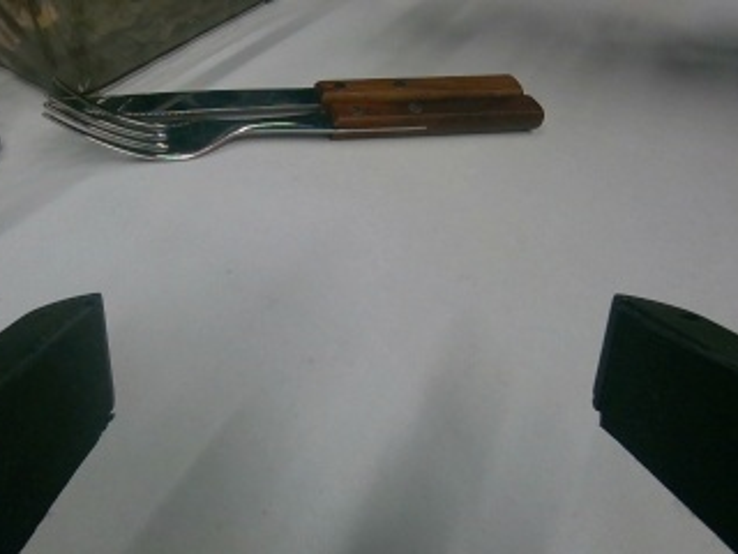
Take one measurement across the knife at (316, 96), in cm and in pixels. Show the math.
Actual span ≈ 17.8 cm
Edge pixels: (112, 111), (517, 82)
Span in the image = √((517 - 112)² + (111 - 82)²) = 406 px
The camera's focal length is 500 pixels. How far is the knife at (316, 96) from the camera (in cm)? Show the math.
Distance from the camera = focal length × actual span / span in the image = 500 × 17.8 / 406 = 21.9 cm
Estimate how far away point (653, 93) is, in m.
0.267
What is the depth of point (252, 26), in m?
0.261
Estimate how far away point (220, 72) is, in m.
0.231
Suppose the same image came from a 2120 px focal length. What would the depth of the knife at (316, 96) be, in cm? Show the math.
Distance from the camera = focal length × actual span / span in the image = 2120 × 17.8 / 406 = 92.9 cm
